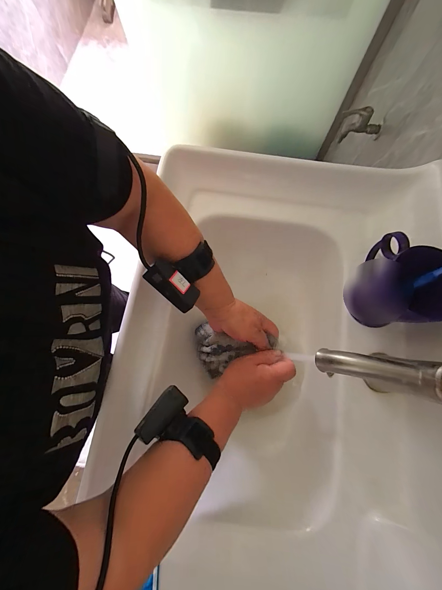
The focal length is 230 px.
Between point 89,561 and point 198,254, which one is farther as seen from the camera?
point 198,254

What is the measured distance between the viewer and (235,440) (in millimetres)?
441

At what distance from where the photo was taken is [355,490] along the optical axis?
13.39 inches

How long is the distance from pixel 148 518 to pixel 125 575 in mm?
38

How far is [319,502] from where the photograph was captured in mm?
342

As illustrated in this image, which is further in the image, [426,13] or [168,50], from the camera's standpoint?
[168,50]

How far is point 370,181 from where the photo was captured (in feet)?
1.323

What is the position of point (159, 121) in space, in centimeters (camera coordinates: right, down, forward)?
(-34.6, -98.2, 132.0)

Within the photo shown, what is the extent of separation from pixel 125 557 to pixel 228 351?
0.247 meters

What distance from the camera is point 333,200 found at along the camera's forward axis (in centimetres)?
42.3

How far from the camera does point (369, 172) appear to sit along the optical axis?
40.1 cm

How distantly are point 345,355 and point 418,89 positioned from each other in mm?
600

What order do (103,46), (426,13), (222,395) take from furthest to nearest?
(103,46), (426,13), (222,395)

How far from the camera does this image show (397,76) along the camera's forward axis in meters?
0.560

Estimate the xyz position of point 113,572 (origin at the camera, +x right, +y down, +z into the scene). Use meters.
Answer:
(-0.087, 0.225, 0.190)

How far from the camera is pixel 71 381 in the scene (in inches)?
8.40

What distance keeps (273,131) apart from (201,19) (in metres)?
0.581

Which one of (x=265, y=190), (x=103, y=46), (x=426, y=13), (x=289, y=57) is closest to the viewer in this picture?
(x=265, y=190)

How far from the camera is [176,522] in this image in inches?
9.60

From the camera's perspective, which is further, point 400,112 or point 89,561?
point 400,112

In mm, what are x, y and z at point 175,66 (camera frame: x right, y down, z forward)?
(-191, -958, 981)

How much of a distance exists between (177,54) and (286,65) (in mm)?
431

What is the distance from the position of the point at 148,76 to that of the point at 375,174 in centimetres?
128.1
